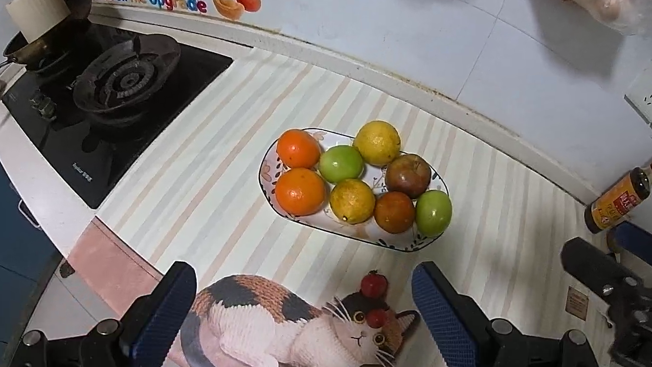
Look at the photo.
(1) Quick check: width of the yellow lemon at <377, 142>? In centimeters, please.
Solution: Around 6.0 centimeters, I'd say.
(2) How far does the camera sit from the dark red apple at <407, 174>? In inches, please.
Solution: Approximately 15.0 inches.
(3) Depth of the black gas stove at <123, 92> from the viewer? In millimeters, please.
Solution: The camera is 496 millimeters from the black gas stove at <123, 92>.
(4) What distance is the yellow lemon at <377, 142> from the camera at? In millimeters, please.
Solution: About 389 millimeters from the camera.
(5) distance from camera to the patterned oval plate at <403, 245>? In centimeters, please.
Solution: 37.1 centimeters, roughly.
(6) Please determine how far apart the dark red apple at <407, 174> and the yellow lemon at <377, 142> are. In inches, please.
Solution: Roughly 2.3 inches.
